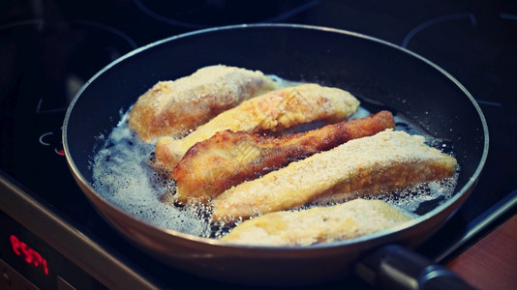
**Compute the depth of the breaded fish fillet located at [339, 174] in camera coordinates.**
Approximately 454 millimeters.

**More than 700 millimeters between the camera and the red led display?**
no

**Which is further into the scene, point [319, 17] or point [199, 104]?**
I'd go with point [319, 17].

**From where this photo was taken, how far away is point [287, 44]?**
Approximately 589 millimeters.

